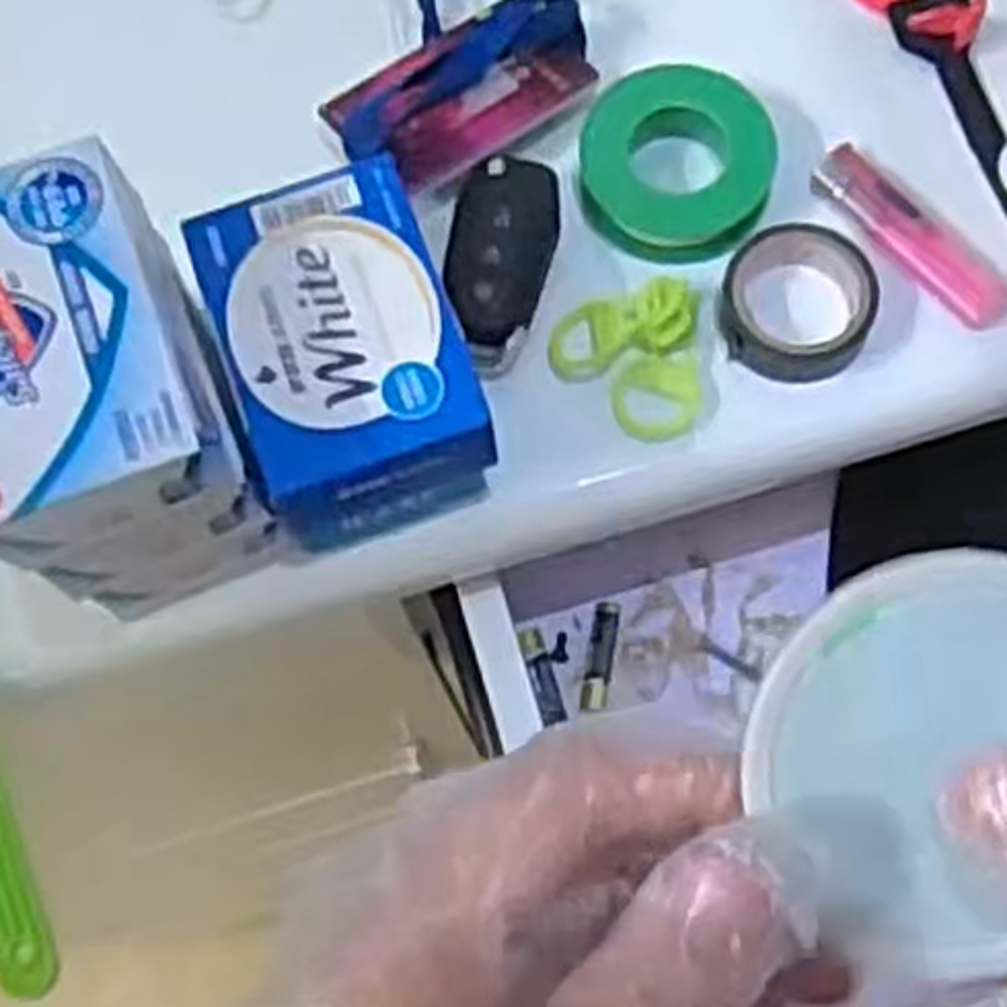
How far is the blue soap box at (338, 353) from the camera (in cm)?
44.4
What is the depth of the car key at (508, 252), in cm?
48.8
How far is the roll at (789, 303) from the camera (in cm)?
48.7
